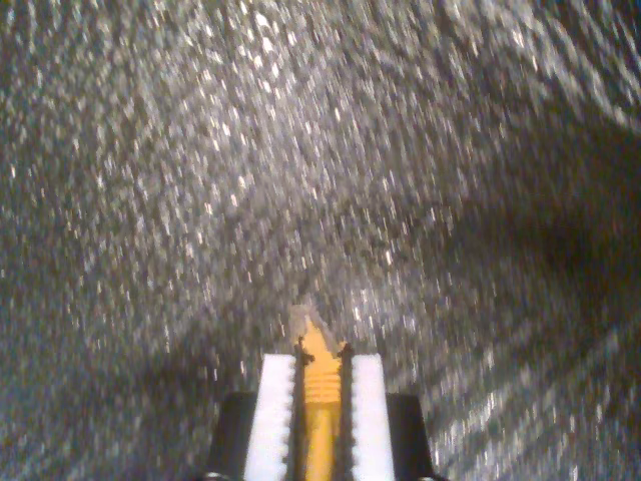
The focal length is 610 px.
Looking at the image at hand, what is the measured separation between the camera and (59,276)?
0.28 m

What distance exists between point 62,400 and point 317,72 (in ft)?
0.63

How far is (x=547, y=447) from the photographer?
0.912 ft

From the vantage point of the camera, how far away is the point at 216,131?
0.956 ft

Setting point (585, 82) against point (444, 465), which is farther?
point (585, 82)

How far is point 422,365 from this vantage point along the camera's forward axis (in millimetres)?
281

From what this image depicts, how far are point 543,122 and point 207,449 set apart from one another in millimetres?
220

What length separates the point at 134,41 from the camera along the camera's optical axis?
11.58 inches

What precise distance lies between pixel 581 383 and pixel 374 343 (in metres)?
0.10

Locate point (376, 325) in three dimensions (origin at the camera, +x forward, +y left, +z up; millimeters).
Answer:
(283, -22, -40)

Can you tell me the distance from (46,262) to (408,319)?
0.17m

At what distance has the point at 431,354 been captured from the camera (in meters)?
0.28

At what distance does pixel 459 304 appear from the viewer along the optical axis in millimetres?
285

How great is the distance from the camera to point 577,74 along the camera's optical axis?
0.987ft

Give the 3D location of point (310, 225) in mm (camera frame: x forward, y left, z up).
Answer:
(289, 8, 6)

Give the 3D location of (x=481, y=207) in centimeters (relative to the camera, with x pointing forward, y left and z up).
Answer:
(29.1, -7.3, 1.5)

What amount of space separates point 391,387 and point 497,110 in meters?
0.14

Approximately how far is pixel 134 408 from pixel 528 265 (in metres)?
0.19

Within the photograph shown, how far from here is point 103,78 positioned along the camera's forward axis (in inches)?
11.53
